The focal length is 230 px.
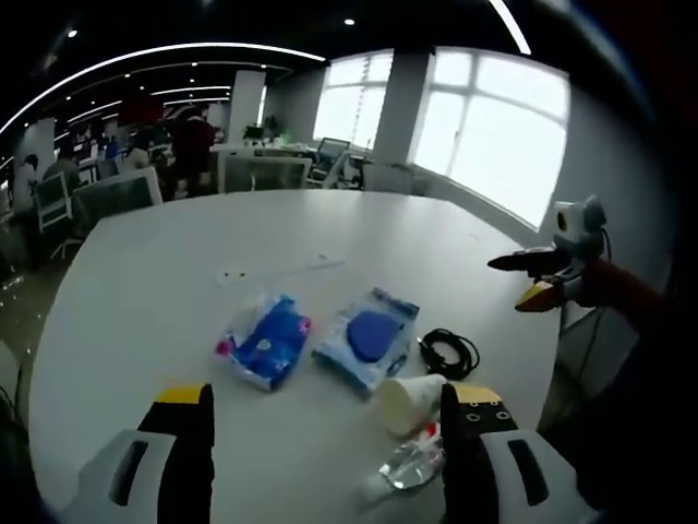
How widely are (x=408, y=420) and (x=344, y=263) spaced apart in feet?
1.23

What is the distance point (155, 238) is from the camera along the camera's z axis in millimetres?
508

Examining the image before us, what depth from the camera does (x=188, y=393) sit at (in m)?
0.08

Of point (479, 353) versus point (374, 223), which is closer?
point (479, 353)

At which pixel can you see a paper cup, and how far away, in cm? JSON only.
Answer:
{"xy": [410, 397], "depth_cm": 21.6}

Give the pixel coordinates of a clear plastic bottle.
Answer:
(410, 463)

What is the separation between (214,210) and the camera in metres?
0.69

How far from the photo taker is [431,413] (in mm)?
221

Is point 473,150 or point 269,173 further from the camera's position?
point 473,150

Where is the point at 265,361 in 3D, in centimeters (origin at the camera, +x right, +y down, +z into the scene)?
(-9.1, 10.6, 26.8)

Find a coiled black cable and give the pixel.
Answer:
(447, 353)

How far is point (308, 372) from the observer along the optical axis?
0.988 feet

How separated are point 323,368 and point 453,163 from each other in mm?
2731

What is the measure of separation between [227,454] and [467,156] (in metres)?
2.84

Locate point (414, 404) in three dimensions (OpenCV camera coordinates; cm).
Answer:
(8.3, 13.6, 21.3)

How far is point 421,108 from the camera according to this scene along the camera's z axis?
2.20m

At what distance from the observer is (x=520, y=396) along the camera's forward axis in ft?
0.92

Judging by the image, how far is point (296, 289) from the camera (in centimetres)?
43.5

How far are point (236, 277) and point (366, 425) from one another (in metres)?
0.36

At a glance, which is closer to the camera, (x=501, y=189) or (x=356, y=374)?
(x=356, y=374)
